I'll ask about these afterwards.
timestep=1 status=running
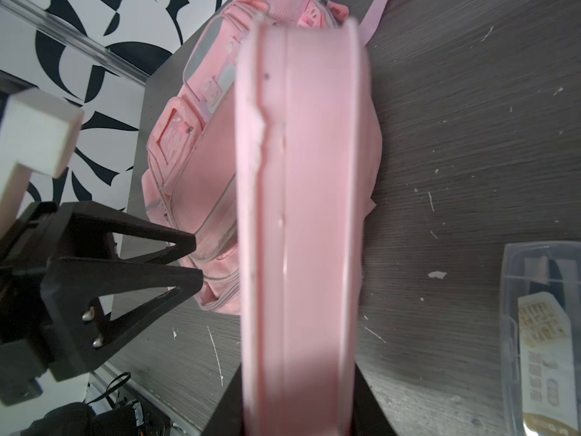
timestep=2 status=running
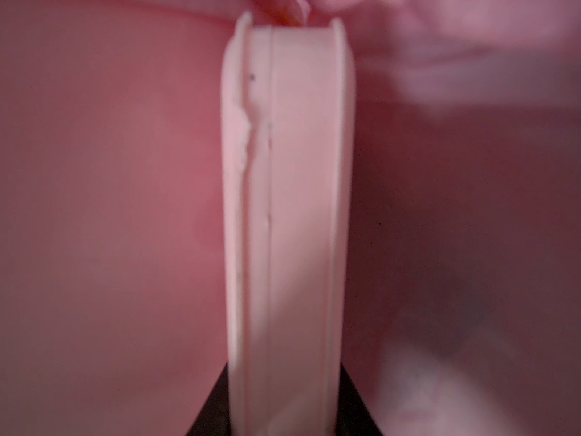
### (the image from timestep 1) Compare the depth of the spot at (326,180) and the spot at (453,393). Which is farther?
The spot at (453,393)

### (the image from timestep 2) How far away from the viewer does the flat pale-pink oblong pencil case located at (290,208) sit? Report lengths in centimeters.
5.6 cm

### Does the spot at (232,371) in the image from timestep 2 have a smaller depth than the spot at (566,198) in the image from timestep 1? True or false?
True

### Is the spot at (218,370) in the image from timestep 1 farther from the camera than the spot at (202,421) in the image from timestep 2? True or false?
True

